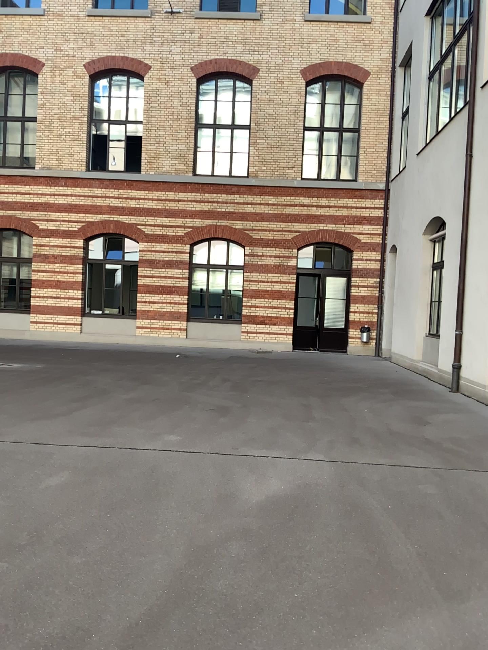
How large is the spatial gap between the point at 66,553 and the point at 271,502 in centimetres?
141

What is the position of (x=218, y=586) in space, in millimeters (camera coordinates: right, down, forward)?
(-129, 1287, 2645)

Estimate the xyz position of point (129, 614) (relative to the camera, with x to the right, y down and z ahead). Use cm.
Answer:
(-51, 129, 239)

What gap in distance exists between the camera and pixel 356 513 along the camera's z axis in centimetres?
361

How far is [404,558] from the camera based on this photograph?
3.00 metres

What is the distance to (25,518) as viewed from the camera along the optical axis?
330cm

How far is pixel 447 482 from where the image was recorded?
14.2 feet

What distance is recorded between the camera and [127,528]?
10.6 ft

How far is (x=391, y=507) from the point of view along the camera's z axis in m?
3.73

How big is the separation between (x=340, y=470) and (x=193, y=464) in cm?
122

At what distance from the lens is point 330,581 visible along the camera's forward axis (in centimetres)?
273

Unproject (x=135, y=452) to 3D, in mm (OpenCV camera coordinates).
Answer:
(-946, 1106, 4648)

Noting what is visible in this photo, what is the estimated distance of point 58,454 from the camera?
176 inches

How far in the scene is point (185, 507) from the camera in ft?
11.7
